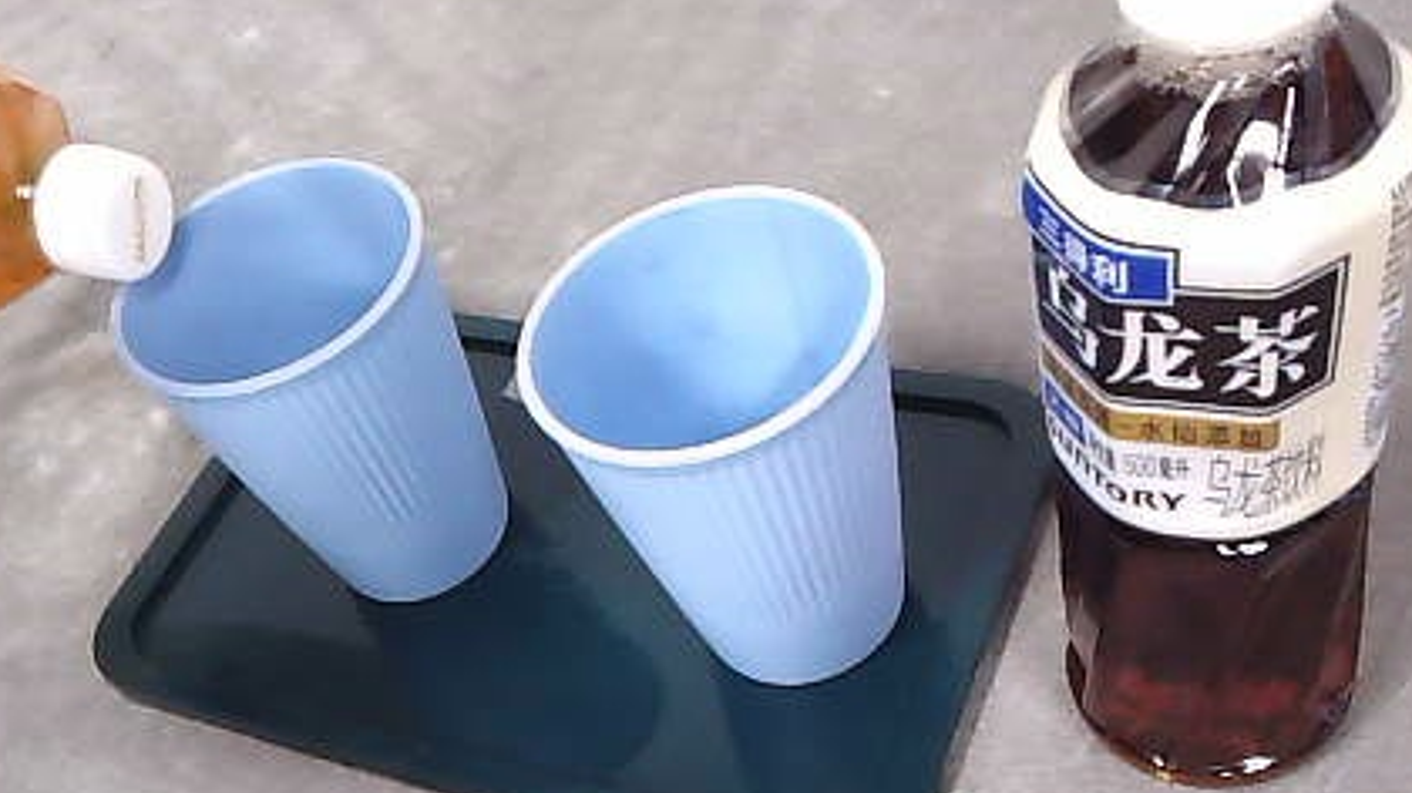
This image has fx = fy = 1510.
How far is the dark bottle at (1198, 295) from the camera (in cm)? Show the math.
Physical size ≈ 5.8 cm
Endpoints: (1033, 274), (1400, 321)
Size in pixels = sqrt((1400 - 1033)^2 + (321 - 274)^2) = 370 px
Depth = focal length * physical size / size in pixels = 1510 * 5.8 / 370 = 23.7 cm
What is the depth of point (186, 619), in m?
0.464
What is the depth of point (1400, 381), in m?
0.408
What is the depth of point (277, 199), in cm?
40.7
